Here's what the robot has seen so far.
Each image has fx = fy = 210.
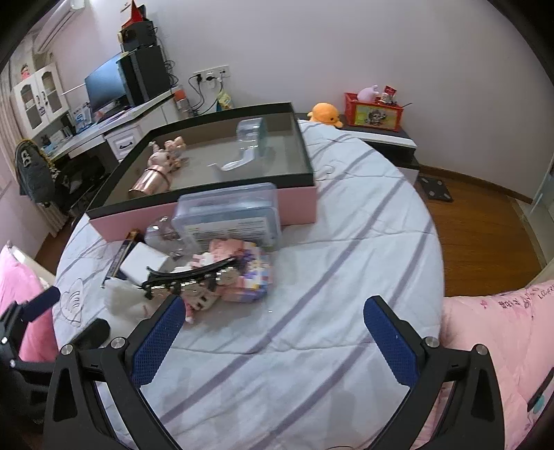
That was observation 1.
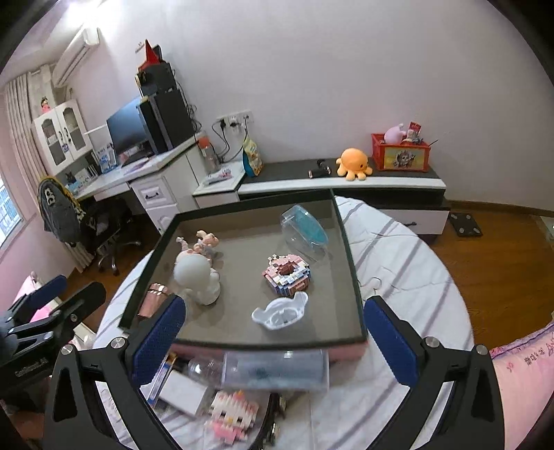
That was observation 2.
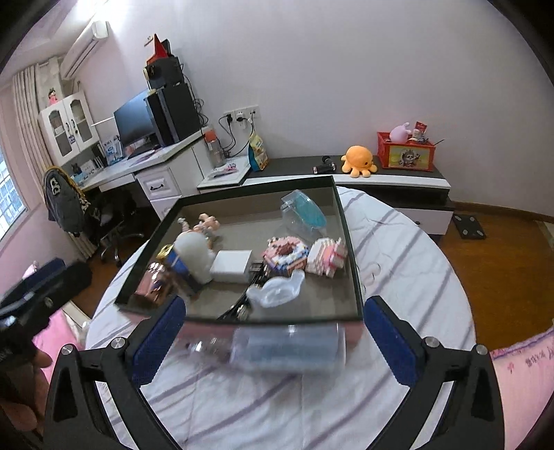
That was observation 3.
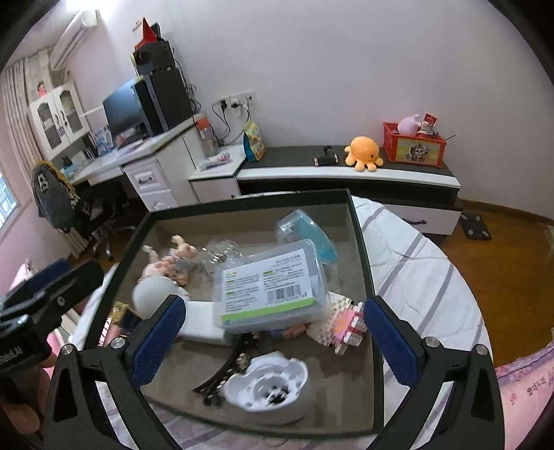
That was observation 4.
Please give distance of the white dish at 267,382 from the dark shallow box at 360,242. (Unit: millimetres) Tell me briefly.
My estimate is 137 mm.
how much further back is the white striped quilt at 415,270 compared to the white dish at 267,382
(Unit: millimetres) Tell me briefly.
It's 76 mm deeper.
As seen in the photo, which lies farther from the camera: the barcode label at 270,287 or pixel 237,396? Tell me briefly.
It's the barcode label at 270,287.
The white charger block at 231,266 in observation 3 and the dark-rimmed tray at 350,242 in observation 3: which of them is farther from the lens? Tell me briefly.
The white charger block lies farther out.
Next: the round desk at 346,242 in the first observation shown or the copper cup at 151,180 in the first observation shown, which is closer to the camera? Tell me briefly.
The round desk is closer to the camera.
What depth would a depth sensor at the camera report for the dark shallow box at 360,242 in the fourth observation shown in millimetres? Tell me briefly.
179 mm, roughly.
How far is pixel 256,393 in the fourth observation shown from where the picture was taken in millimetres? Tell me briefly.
Approximately 111 mm.
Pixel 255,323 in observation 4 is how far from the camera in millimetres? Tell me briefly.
Looks like 147 mm.
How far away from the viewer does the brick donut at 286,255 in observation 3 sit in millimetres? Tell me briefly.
Around 257 mm.
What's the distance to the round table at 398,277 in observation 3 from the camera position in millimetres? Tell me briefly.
Somewhere near 218 mm.
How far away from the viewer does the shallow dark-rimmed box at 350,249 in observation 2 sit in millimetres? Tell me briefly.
I'd say 217 mm.
